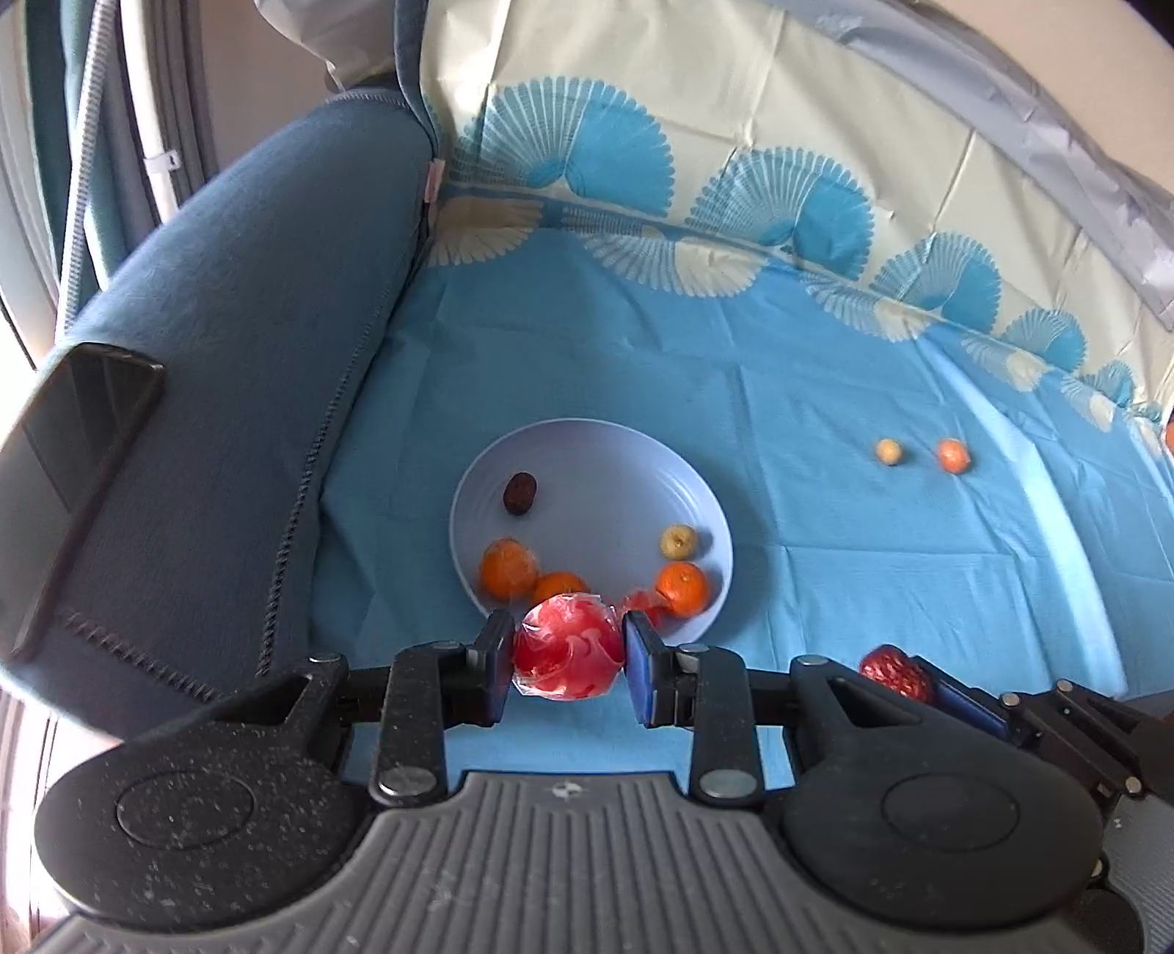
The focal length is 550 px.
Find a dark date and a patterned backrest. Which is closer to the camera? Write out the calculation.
Dark date: at (519, 494), depth ≈ 38.3 cm
Patterned backrest: at (734, 147), depth ≈ 54.4 cm
Compare the depths: 38.3 < 54.4
Closer to the camera: dark date
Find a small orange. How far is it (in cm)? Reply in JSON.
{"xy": [952, 456], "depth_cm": 50.1}
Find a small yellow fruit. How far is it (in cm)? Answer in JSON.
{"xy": [677, 541], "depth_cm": 38.0}
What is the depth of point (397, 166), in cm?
46.4
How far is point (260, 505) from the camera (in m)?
0.27
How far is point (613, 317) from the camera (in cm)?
54.5
